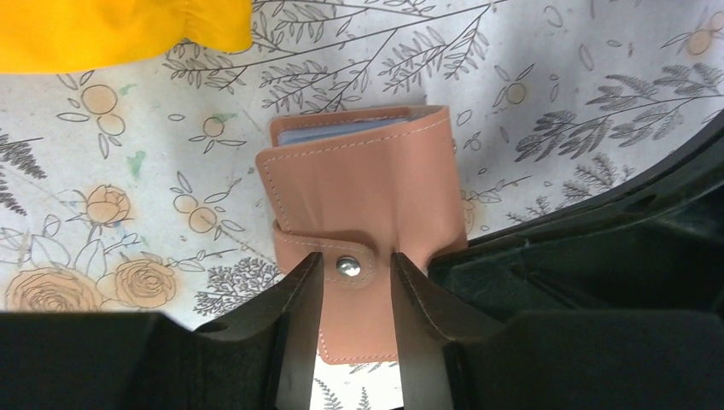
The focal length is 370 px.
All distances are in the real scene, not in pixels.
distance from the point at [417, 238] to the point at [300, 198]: 0.048 meters.
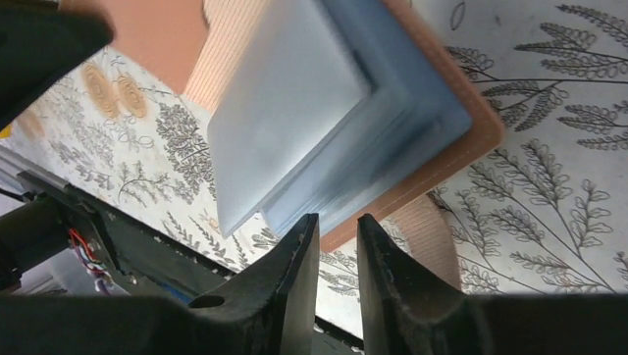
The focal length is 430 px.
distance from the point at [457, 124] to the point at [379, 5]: 0.041 meters.
